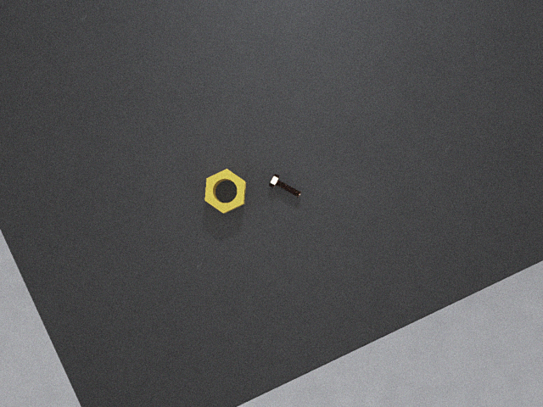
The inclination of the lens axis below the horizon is 89 degrees.
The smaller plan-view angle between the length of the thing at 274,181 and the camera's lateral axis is 29 degrees.
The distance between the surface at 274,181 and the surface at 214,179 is 61 mm.
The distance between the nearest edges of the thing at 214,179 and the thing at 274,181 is 24 mm.
